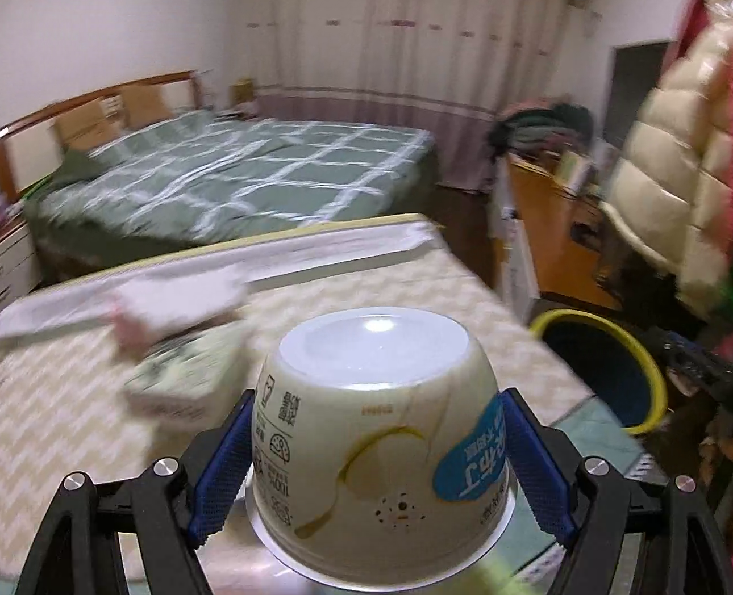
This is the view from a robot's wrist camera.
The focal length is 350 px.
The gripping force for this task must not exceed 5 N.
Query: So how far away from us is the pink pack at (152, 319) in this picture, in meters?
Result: About 0.253 metres.
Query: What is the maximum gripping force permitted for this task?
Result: 5 N
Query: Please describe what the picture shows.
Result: A gripper holds an upside-down printed cup above a patterned surface in a bedroom, with a bed, curtains and hanging clothing in the background.
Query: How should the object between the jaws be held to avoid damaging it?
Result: Gently, without squeezing its sides
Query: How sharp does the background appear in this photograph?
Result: Noticeably blurred
